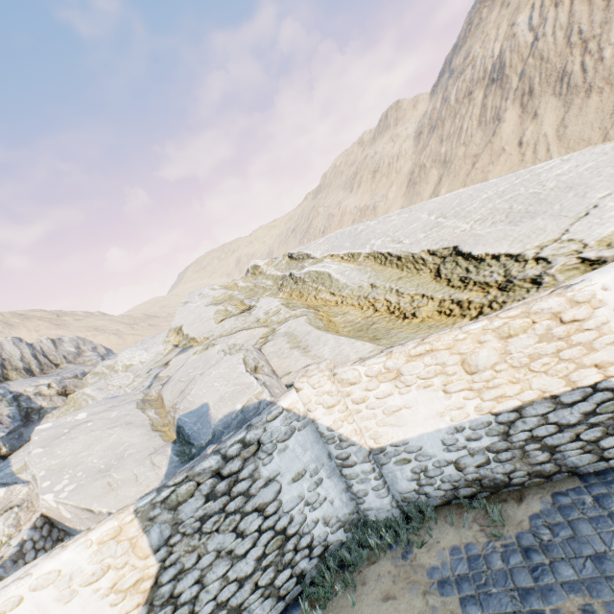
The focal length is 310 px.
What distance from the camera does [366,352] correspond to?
714cm

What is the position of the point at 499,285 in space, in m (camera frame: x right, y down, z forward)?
(4.52, -0.51, 7.21)

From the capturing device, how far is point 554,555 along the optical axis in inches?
163

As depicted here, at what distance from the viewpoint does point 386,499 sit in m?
5.62

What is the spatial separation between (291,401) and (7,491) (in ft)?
25.2

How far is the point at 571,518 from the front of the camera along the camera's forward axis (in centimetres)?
444

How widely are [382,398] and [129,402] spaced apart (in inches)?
291

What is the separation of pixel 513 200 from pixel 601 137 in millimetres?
28950

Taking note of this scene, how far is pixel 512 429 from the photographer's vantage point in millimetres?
4992

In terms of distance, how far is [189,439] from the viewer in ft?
21.6

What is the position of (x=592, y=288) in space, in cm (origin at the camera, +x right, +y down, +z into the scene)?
(401, -26, 432)

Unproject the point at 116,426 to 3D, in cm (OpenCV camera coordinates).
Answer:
(-465, 292, 750)

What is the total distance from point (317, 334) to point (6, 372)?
23.7 meters

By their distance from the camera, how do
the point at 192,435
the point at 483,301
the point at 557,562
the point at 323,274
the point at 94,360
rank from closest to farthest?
the point at 557,562
the point at 192,435
the point at 483,301
the point at 323,274
the point at 94,360

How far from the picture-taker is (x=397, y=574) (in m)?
4.86

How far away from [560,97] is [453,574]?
45388 millimetres

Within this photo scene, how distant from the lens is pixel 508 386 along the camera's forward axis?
485 cm

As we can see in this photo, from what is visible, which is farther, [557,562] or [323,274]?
[323,274]

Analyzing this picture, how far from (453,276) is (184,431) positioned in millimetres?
7702

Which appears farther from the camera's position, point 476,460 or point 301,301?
point 301,301

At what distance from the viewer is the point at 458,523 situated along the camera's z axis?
5.14m

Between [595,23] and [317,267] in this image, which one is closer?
[317,267]

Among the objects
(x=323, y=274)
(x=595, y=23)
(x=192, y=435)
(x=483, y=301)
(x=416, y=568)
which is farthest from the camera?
(x=595, y=23)
